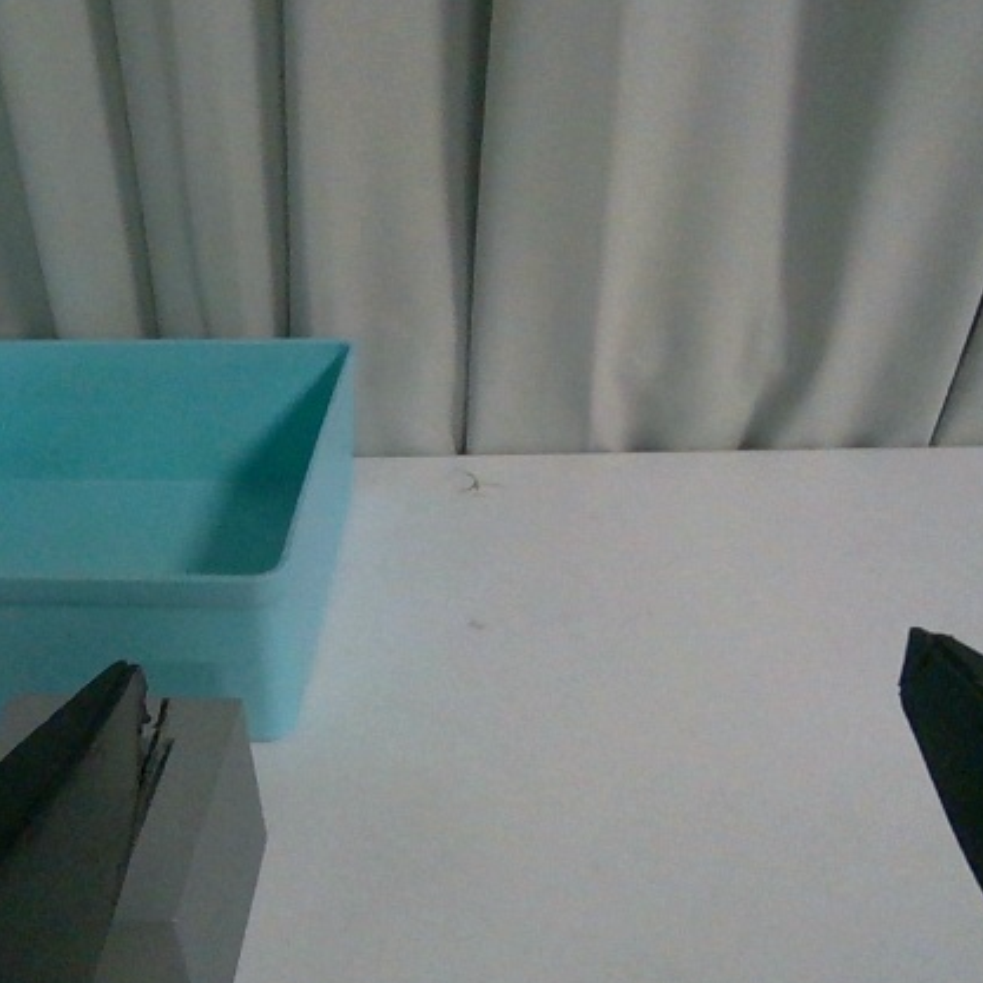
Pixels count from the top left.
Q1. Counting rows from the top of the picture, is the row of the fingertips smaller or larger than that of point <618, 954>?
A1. Smaller.

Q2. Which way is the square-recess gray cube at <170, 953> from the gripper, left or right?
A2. Left.

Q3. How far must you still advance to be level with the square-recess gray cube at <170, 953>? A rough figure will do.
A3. 9 centimetres.

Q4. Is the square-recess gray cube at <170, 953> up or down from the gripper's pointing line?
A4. Down.

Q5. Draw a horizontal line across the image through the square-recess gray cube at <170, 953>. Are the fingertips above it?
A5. Yes.

